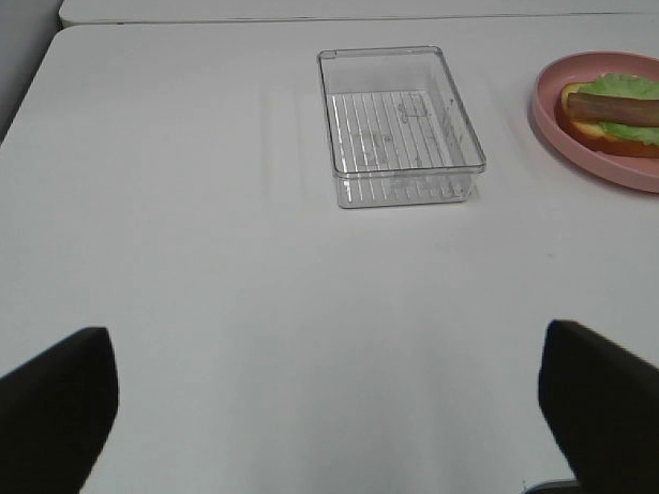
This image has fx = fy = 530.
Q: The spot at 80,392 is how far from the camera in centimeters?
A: 10.5 cm.
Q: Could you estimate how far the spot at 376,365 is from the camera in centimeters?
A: 38.5 cm.
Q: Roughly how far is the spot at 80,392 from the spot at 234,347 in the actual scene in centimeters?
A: 29.1 cm.
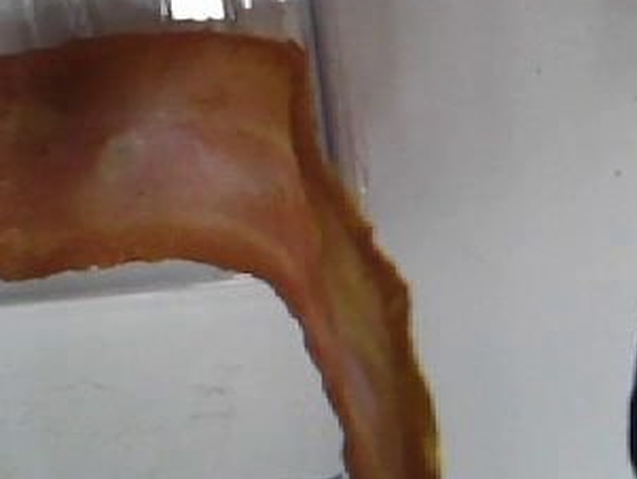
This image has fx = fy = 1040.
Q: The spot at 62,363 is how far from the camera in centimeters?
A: 20.4 cm.
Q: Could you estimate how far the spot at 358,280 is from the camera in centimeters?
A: 10.9 cm.
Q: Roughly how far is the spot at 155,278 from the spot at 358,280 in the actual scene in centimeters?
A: 8.9 cm.
